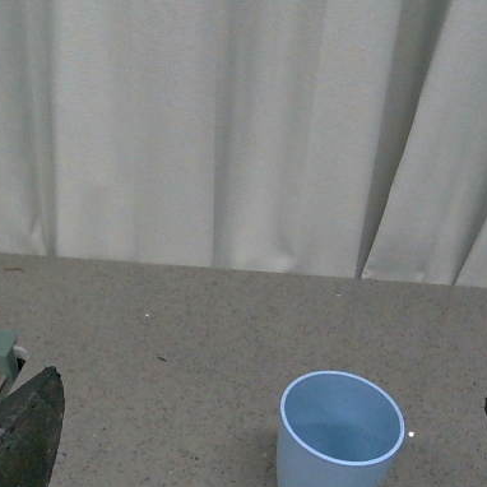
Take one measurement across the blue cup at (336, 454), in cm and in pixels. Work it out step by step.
True span ≈ 7.4 cm
Edge pixels: (276, 450), (392, 459)
Span in pixels = √((392 − 276)² + (459 − 450)²) = 116 px
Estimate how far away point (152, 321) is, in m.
0.559
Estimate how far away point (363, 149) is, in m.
0.556
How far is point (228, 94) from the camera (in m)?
0.546
